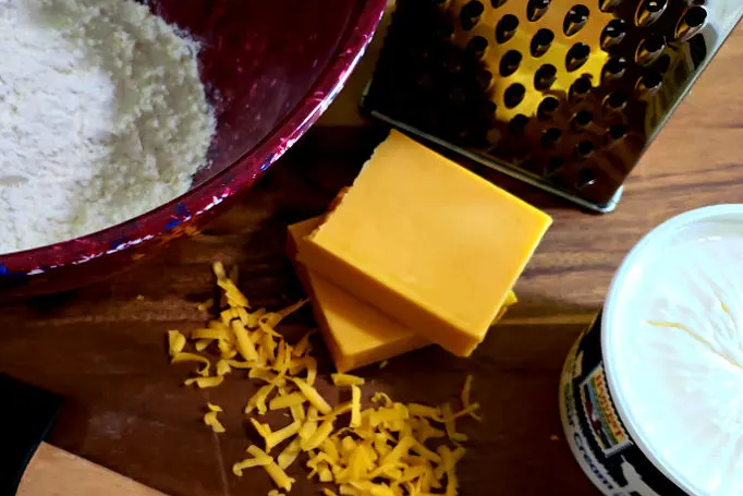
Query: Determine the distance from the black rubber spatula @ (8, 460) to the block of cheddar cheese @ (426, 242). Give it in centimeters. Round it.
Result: Roughly 16 cm in a straight line.
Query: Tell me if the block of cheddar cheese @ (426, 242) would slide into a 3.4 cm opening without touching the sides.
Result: No
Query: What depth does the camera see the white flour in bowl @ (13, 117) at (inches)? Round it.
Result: The camera is 15 in from the white flour in bowl @ (13, 117).
